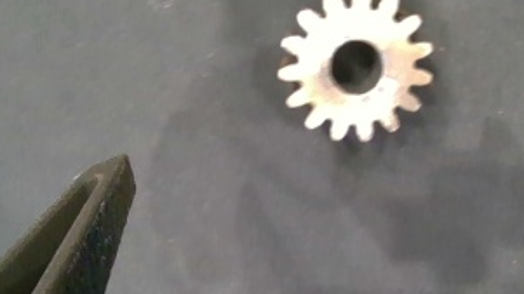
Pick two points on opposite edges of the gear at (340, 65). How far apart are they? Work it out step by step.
Real span ≈ 3.6 cm
Endpoints: (288, 65), (415, 65)
Span in the image = 415 − 288 = 127 px
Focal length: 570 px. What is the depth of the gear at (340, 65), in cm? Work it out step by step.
Depth = focal length × real span / span in the image = 570 × 3.6 / 127 = 16.2 cm
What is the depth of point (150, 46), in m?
0.180
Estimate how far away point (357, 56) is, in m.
0.164
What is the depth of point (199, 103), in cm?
18.7
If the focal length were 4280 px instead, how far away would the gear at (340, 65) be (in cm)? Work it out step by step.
Depth = focal length × real span / span in the image = 4280 × 3.6 / 127 = 121.3 cm
